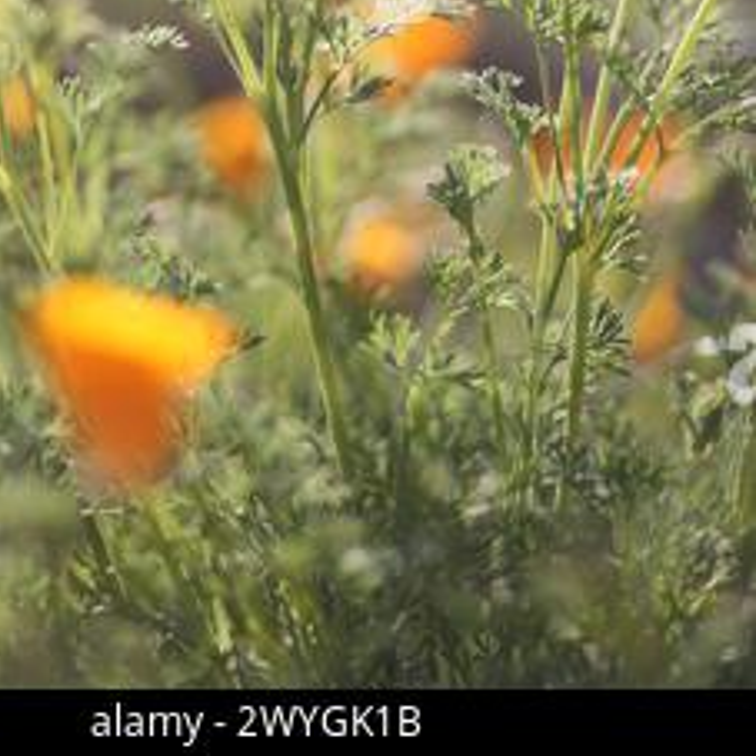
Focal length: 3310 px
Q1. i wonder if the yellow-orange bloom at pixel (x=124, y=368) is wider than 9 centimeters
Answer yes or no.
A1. no

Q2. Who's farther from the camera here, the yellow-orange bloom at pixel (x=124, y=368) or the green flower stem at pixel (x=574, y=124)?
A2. the green flower stem

